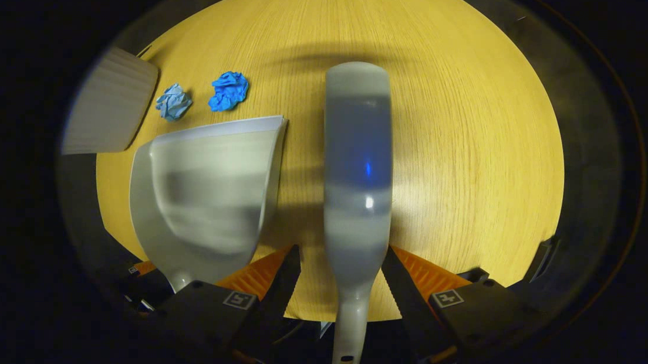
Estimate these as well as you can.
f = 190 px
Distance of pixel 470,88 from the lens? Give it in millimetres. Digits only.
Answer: 120
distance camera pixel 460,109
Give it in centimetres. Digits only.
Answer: 12.5
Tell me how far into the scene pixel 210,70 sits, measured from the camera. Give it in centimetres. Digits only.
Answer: 14.7
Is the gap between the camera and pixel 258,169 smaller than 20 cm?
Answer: yes
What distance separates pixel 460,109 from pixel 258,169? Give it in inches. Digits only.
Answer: 7.3
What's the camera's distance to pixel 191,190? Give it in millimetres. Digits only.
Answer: 154
